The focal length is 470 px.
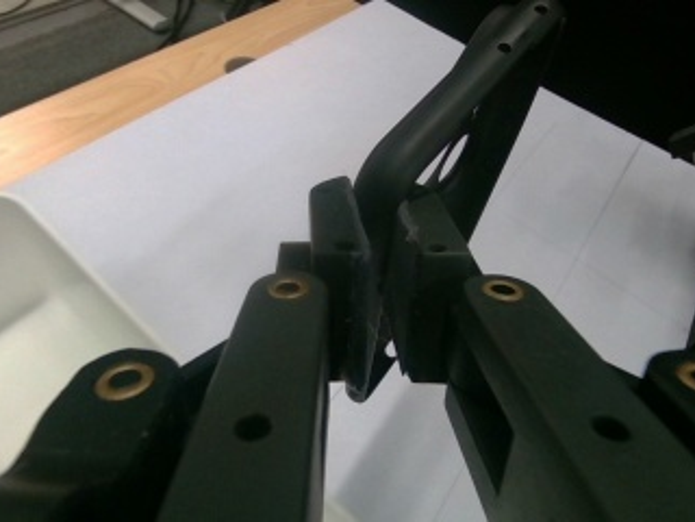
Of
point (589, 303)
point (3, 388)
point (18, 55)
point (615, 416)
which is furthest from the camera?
point (18, 55)

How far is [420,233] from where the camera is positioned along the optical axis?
9.2cm

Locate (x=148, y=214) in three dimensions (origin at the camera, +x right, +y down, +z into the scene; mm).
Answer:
(-159, -37, 371)

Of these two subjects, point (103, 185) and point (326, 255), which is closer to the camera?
point (326, 255)

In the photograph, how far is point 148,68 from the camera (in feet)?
1.686

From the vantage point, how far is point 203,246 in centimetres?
36.2

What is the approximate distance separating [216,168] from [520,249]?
0.283 m

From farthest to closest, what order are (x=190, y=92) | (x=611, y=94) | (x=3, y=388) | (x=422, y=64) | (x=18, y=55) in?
1. (x=18, y=55)
2. (x=611, y=94)
3. (x=422, y=64)
4. (x=190, y=92)
5. (x=3, y=388)

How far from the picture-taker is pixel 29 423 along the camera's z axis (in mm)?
264

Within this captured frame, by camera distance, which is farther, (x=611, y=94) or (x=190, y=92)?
(x=611, y=94)

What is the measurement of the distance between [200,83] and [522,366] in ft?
1.743

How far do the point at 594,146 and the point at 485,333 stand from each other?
22.50 inches

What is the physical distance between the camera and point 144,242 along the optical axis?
354 millimetres

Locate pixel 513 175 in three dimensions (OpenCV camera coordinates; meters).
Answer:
(0.172, -0.089, 0.492)

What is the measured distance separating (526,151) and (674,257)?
0.179 meters

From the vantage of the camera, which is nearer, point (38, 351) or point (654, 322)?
point (38, 351)

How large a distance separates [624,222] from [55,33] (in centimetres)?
180.1

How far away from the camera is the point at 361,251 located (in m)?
0.086

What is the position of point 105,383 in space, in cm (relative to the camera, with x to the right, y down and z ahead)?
(-3.2, 1.6, 6.2)

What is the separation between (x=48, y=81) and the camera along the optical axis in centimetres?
139.6

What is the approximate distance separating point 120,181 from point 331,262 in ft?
1.178

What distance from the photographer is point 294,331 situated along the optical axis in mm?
69

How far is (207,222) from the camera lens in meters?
0.377
